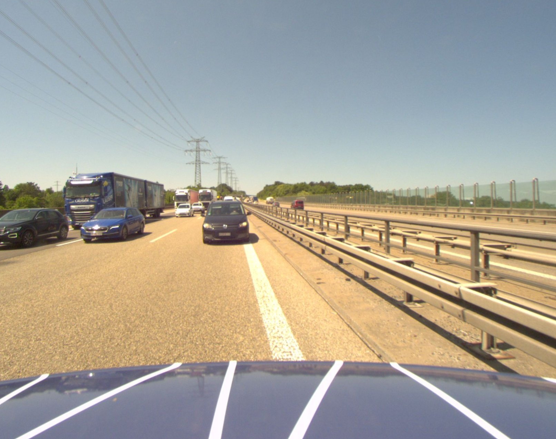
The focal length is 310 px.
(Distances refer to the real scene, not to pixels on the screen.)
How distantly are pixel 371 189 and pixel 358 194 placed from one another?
236 inches

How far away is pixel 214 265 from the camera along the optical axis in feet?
27.2

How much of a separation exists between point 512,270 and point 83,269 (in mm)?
9291

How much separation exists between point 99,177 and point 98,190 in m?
1.24

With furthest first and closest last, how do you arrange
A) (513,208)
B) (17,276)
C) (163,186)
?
(163,186) → (513,208) → (17,276)

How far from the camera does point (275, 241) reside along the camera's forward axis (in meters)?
12.6

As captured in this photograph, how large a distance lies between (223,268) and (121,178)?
1856 cm

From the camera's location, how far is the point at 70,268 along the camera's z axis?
786cm

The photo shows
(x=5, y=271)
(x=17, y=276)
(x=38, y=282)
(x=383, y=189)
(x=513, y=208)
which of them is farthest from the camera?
(x=383, y=189)

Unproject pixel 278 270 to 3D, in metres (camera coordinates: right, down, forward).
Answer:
(-0.09, 1.23, 7.72)

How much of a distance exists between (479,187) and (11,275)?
1472 inches

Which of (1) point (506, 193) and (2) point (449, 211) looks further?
(2) point (449, 211)

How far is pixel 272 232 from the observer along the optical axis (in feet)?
52.2

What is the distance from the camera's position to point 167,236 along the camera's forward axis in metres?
15.6

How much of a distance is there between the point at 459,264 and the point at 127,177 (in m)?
22.9

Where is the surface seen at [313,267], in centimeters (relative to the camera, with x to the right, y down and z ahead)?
(75, 113, 774)

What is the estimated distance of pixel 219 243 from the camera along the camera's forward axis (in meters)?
12.3

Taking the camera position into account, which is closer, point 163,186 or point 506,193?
point 506,193

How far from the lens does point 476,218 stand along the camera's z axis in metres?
32.7

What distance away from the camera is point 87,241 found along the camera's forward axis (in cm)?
1204

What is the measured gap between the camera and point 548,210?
2716 cm

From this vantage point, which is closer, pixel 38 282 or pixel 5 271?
pixel 38 282

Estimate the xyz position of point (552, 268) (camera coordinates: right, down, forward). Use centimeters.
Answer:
(403, 71, 543)
